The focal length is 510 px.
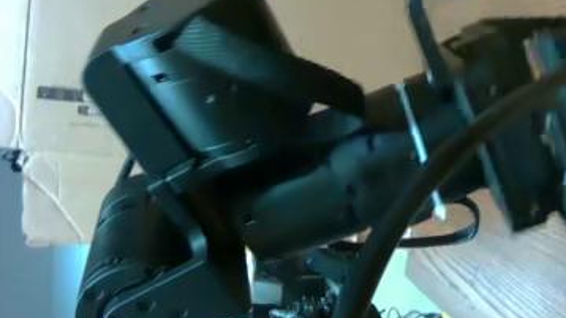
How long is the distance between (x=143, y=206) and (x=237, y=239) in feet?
0.153

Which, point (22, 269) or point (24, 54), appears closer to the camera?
point (24, 54)

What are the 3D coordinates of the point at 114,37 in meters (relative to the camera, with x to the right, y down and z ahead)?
(-0.060, -0.044, 0.191)

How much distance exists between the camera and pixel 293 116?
0.199 m

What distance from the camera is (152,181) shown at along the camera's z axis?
0.679ft

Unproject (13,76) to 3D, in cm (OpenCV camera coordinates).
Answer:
(-43.7, -13.6, 89.5)

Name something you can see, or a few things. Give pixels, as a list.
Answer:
- black cord (440, 162)

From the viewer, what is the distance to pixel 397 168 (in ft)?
0.652

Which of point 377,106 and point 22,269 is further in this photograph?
point 22,269

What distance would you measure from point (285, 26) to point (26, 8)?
1.401 ft

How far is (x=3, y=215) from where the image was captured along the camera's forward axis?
3825 millimetres

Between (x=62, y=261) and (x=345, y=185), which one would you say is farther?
(x=62, y=261)

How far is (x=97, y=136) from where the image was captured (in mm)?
926

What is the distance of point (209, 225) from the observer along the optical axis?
8.50 inches

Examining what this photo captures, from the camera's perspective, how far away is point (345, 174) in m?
0.204

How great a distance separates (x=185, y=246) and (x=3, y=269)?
4187 mm

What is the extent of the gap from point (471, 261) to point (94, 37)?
721 mm

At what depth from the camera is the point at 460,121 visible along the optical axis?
189mm
